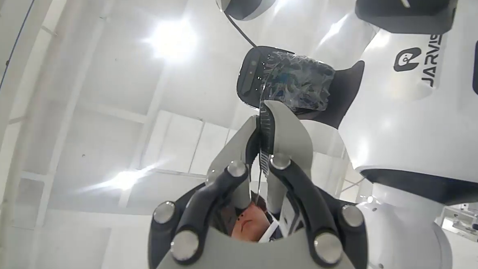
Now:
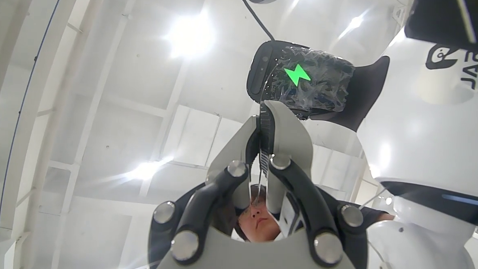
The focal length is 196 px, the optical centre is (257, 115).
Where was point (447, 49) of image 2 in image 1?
[411, 54]
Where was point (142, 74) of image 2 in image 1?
[121, 79]
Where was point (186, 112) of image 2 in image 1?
[168, 118]
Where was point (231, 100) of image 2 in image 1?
[214, 105]
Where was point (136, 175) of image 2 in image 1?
[115, 185]
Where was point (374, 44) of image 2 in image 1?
[352, 49]
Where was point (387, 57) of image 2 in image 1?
[362, 62]
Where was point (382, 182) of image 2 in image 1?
[361, 172]
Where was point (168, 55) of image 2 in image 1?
[148, 60]
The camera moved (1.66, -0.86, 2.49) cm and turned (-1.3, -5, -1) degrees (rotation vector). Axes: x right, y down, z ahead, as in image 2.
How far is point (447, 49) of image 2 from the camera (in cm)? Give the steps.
In image 1: (411, 54)
Lens distortion: too large to triangulate
Estimated depth: about 19.9 cm
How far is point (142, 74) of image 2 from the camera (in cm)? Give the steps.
In image 1: (121, 79)
Lens distortion: too large to triangulate
Estimated depth: about 371.9 cm
